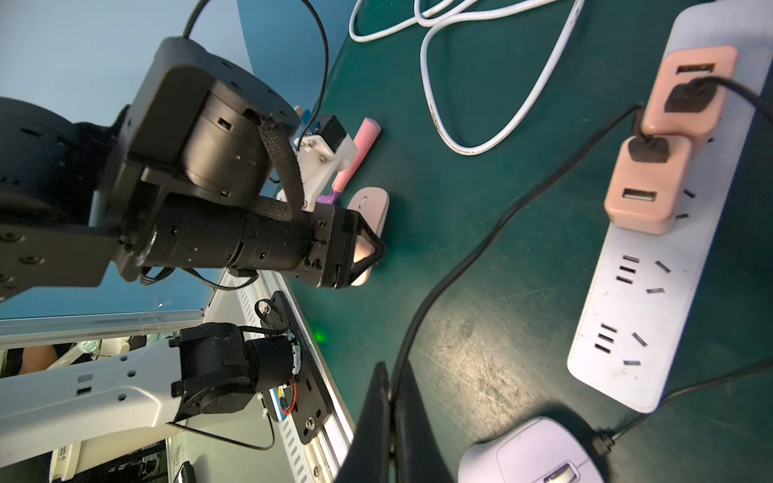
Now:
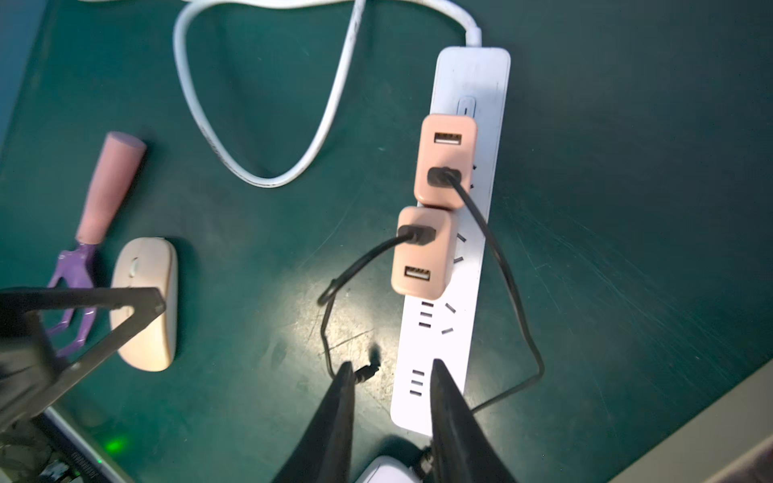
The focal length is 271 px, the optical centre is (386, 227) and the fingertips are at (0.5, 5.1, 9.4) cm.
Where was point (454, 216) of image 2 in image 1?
[694, 146]
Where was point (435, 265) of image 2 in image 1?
[664, 187]
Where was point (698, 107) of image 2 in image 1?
out of view
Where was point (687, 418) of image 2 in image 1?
out of view
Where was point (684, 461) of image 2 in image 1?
out of view
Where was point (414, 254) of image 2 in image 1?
[639, 175]
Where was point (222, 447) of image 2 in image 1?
[390, 358]
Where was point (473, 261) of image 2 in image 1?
[704, 219]
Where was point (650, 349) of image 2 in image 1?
out of view
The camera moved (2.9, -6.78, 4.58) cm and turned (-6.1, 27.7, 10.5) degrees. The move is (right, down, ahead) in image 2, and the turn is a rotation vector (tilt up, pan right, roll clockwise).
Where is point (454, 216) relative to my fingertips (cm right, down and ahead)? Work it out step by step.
Match in image 1: (694, 146)
Lens distortion: small
With the camera's turn undone = (694, 146) rotated by (6.1, -27.7, -10.5) degrees = (481, 111)
Disparity in y = 111 - 216 = -105 px
Pixels from centre = 111 - 227 = -116 px
Depth = (focal length * move down - pixels from centre * move ahead) / disparity = (271 * (-6.78) - (-116) * 4.58) / (-105) = (-1837.38 - (-531.28)) / (-105) = -1306.1 / (-105) = 12.4 cm
Right of the camera = (x - centre x) * depth / focal length = (454 - 386) * 12.4 / 271 = 3.1 cm
Down from the camera = (y - centre y) * depth / focal length = (216 - 227) * 12.4 / 271 = -0.5 cm
Offset = (right, down, depth) - fingertips = (3.1, -0.5, 12.4) - (0.5, 5.1, 9.4) = (2.6, -5.6, 3.0) cm
Between the fingers? no
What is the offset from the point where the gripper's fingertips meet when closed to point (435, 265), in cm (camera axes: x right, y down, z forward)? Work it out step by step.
Match in image 1: (664, 187)
Lens distortion: small
With the camera's turn undone = (664, 187) rotated by (6.1, -27.7, -10.5) degrees = (468, 143)
Disparity in y = 143 - 265 = -122 px
Pixels from centre = 143 - 227 = -84 px
Depth = (focal length * move down - pixels from centre * move ahead) / disparity = (271 * (-6.78) - (-84) * 4.58) / (-122) = (-1837.38 - (-384.72)) / (-122) = -1452.66 / (-122) = 11.9 cm
Right of the camera ~ 2.2 cm
Down from the camera ~ 1.5 cm
Offset = (right, down, depth) - fingertips = (2.2, 1.5, 11.9) - (0.5, 5.1, 9.4) = (1.7, -3.6, 2.5) cm
Between the fingers? no
